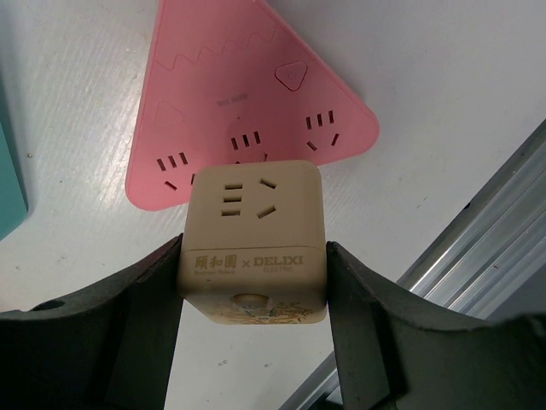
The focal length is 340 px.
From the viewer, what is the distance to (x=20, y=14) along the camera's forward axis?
0.17 m

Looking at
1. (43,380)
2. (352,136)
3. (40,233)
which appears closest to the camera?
(43,380)

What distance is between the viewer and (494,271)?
0.28 m

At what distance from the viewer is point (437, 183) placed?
244 mm

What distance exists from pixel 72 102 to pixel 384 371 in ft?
0.69

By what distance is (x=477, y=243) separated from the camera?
26.9cm

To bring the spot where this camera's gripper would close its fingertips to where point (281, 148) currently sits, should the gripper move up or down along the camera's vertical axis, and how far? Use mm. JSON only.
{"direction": "up", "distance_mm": 51}

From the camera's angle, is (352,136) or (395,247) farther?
(395,247)

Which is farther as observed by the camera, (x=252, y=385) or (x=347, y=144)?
(x=252, y=385)

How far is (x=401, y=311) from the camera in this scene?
0.238ft

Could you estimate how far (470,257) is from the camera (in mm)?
275

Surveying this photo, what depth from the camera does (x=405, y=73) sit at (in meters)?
0.21

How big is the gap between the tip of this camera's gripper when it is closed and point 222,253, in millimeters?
30

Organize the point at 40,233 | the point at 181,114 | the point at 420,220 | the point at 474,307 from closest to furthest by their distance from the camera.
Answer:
the point at 181,114 < the point at 40,233 < the point at 420,220 < the point at 474,307

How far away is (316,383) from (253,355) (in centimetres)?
7.5

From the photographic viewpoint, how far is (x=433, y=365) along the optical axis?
53 millimetres

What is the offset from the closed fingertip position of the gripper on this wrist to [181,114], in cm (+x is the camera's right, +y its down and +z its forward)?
(-4.0, -6.5, 1.9)

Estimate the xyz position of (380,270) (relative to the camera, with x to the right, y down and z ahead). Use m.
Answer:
(0.089, 0.052, 0.273)

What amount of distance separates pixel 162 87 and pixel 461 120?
19.2 cm

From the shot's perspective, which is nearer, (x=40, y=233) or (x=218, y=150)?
(x=218, y=150)

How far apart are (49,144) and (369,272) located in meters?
0.20

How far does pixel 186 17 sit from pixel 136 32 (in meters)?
0.06

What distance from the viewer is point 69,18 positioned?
17.7 cm

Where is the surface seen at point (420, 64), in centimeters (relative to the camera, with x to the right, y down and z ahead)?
(9.2, -8.9, 20.6)

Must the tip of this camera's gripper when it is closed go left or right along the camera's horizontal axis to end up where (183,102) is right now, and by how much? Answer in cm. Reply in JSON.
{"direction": "left", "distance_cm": 3.8}

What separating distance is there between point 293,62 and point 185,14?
53 millimetres

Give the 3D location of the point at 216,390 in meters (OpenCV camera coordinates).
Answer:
(-0.053, 0.175, 0.316)
